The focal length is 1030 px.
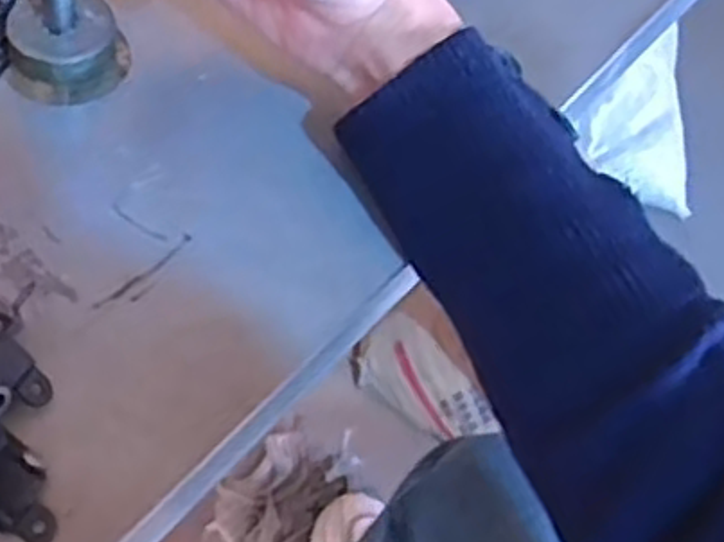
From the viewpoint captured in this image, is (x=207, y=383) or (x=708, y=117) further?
(x=708, y=117)

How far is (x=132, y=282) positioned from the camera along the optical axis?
33.5 centimetres

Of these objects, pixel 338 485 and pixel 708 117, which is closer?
pixel 338 485

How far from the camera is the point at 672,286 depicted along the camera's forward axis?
0.336 m

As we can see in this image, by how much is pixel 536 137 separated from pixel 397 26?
0.191ft

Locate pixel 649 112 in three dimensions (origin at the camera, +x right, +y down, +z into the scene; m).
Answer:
(0.389, -0.220, 1.448)

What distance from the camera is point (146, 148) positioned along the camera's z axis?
1.204 ft

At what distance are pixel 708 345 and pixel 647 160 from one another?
118.6 cm

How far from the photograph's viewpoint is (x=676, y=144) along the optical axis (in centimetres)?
148.9

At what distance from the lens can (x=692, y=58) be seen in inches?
72.20

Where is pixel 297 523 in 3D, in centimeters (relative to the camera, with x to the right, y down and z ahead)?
(-6.6, 24.5, 102.3)

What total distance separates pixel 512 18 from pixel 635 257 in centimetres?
14.2

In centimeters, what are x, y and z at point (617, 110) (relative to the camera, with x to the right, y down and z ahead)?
(34.4, -22.1, 143.5)

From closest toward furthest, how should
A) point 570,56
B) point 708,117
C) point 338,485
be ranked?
point 570,56 → point 338,485 → point 708,117

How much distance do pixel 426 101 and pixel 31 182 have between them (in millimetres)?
140

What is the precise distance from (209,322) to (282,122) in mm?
91

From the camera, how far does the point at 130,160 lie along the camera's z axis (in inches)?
14.32

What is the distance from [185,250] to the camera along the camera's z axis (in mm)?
345

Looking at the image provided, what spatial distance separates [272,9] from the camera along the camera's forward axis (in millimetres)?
358

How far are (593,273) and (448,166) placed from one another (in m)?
0.057

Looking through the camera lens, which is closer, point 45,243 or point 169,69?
point 45,243

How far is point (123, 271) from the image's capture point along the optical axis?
33.6 cm

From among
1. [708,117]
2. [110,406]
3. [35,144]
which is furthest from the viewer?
[708,117]
